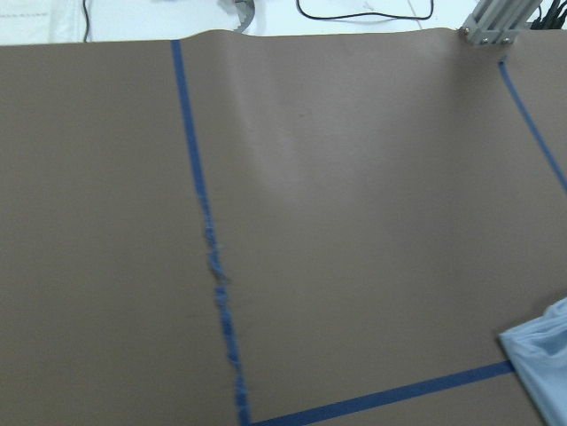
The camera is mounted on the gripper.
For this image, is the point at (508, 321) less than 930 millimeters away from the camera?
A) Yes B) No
A
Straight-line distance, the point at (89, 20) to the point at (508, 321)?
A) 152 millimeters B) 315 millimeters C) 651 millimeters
C
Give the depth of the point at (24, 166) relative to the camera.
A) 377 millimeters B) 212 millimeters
A
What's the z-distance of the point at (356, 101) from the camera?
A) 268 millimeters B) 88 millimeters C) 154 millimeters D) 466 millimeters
D
